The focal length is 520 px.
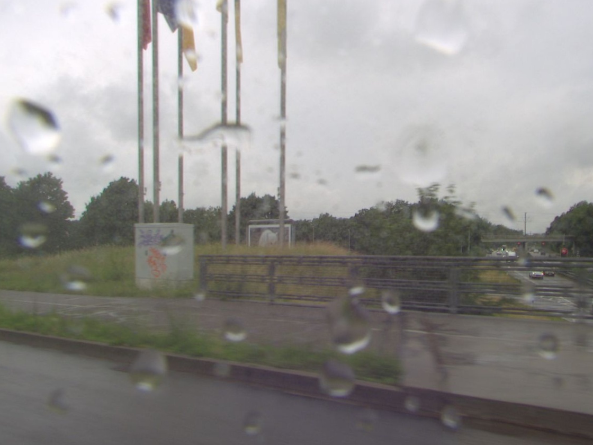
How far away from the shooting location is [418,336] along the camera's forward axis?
291 inches

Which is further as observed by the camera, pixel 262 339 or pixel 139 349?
pixel 139 349

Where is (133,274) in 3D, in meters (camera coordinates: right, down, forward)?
(-5.72, 1.79, 18.82)

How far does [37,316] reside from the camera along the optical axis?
9.82m

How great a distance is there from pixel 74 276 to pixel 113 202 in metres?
61.6

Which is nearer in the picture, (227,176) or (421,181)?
(421,181)

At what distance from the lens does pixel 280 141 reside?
92.6 ft

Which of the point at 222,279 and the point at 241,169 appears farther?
the point at 241,169

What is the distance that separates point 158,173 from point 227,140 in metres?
3.86

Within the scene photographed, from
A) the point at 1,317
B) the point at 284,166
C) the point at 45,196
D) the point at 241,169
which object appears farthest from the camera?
the point at 45,196

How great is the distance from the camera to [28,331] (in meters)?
9.44

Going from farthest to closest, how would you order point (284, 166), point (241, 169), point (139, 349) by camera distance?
point (241, 169) > point (284, 166) > point (139, 349)

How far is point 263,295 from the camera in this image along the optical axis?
1213cm

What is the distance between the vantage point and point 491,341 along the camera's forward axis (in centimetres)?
699

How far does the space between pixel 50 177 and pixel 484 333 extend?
75.4 metres

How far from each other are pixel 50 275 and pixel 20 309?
10754 millimetres

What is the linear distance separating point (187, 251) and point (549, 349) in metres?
11.9

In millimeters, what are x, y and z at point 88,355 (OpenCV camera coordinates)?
(-3068, 1910, 7905)

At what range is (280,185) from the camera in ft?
92.8

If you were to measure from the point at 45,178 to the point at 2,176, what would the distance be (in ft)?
34.6

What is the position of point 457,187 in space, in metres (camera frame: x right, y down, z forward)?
(4.19, -0.88, 13.25)

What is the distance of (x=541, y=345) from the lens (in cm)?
664

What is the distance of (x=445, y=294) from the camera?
1179 centimetres
